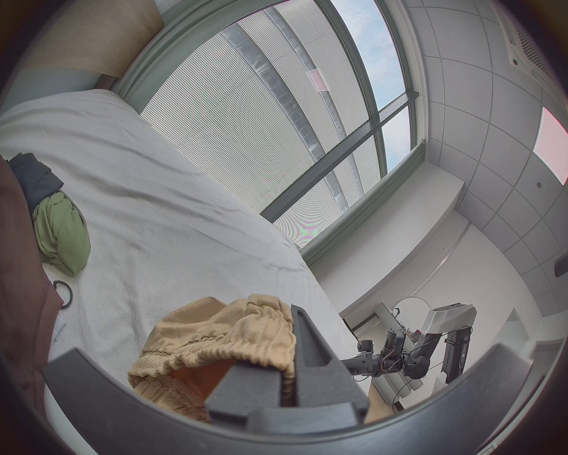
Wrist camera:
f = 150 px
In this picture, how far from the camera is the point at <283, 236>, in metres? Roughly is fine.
Roughly 1.52 m

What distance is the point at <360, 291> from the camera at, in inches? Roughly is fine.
Roughly 69 in

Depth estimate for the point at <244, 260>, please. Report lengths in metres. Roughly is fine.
Roughly 0.58 m

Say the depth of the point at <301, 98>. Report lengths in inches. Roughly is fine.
Roughly 40 in

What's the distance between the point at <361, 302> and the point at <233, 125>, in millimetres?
Roughly 2628 mm

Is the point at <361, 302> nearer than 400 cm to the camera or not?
Yes

